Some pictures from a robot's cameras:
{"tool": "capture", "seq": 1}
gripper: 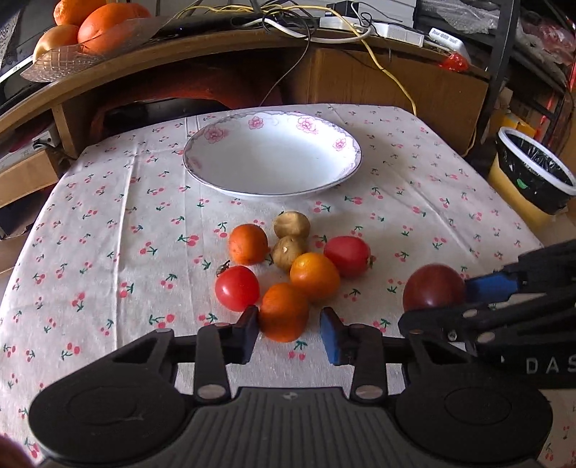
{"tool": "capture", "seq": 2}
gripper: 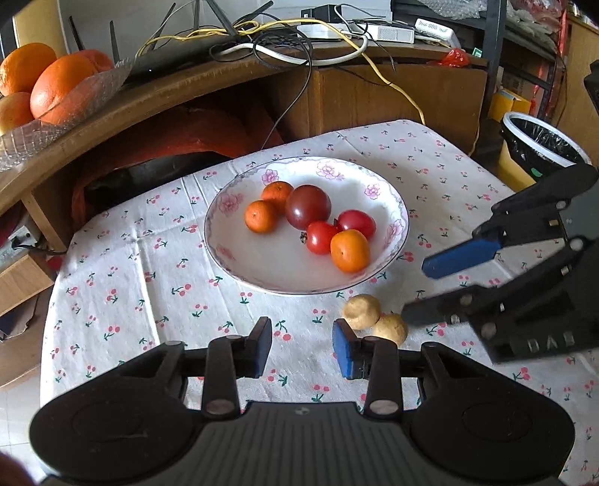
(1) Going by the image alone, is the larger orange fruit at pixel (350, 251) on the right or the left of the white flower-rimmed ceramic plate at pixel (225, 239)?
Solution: right
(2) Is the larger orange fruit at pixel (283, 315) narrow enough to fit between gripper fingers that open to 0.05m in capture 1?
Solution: yes
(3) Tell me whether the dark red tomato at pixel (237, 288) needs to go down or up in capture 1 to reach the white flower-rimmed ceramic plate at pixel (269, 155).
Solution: up
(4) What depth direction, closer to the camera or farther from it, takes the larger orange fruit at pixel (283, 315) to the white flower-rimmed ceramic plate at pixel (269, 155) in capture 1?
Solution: farther
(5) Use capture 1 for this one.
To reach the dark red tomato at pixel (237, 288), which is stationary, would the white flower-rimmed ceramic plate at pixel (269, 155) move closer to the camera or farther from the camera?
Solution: closer
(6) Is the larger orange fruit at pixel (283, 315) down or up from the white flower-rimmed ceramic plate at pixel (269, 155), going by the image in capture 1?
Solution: down
